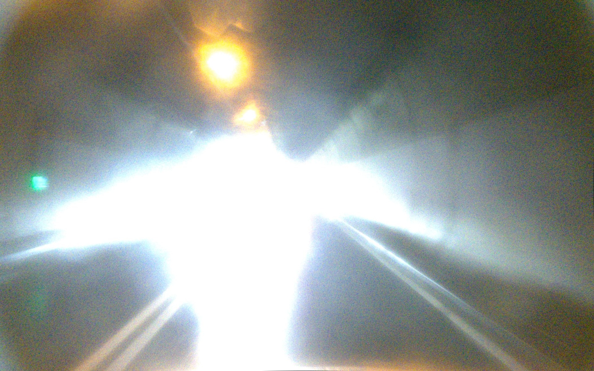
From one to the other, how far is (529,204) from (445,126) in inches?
167

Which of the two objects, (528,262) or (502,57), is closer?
(528,262)

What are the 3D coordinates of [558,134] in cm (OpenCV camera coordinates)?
(352, -63, 684)

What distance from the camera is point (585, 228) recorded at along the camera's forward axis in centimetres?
617

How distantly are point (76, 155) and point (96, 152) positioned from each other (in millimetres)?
1412

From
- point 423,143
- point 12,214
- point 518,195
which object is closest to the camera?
point 518,195

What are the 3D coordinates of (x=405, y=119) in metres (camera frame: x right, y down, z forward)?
(3.18, -1.86, 15.36)

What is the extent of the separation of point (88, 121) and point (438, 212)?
11.5 meters

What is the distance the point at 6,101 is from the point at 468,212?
422 inches

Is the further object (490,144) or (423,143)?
(423,143)

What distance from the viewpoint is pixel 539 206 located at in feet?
23.8

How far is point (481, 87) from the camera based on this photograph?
926 centimetres

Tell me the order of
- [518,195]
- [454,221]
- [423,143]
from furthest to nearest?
[423,143], [454,221], [518,195]

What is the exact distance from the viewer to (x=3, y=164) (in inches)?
469

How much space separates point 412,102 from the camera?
14262mm

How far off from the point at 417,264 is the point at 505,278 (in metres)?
1.91

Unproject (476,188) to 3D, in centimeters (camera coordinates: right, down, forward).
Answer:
(341, 11, 973)

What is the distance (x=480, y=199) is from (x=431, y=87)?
3195 millimetres

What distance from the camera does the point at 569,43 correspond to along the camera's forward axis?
248 inches

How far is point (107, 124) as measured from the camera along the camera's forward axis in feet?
58.9

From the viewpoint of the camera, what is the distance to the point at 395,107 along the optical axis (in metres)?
15.8

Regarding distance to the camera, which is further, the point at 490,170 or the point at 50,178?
the point at 50,178

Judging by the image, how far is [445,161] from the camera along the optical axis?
11.8 metres
